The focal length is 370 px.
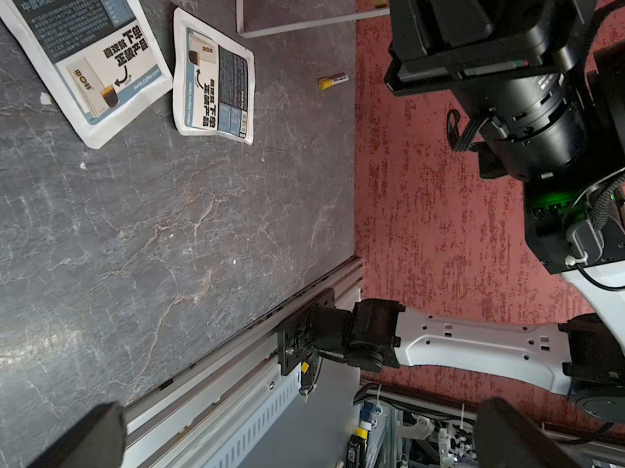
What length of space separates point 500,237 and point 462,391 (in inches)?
12.95

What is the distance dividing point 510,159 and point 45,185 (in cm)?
29.3

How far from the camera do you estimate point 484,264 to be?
0.784 meters

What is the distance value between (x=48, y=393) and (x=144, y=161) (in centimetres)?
16.1

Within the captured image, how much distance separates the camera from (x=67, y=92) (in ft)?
0.724

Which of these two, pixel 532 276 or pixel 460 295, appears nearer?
pixel 532 276

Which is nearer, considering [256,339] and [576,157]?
[576,157]

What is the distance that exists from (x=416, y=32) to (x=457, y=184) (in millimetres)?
653

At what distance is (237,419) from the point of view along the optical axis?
16.82 inches

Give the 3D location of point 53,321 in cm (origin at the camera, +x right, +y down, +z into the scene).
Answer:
(-16.5, 5.2, 23.2)

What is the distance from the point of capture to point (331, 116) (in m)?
0.663

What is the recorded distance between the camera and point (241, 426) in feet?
1.434

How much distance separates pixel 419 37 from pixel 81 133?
0.213 meters

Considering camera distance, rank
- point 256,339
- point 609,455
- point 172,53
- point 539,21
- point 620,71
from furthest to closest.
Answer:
point 609,455 → point 256,339 → point 172,53 → point 620,71 → point 539,21

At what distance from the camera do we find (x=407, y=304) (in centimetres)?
85.9

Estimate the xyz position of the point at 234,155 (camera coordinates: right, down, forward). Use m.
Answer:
(-0.087, -0.082, 0.399)

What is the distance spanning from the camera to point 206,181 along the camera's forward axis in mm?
358

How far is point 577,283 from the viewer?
0.296 metres

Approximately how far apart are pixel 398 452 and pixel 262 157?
3.990 feet

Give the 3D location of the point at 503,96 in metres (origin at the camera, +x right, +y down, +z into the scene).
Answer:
(0.102, -0.069, 0.197)

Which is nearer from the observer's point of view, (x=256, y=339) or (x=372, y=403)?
(x=256, y=339)

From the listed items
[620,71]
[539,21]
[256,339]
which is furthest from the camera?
[256,339]

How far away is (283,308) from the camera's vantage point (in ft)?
1.721
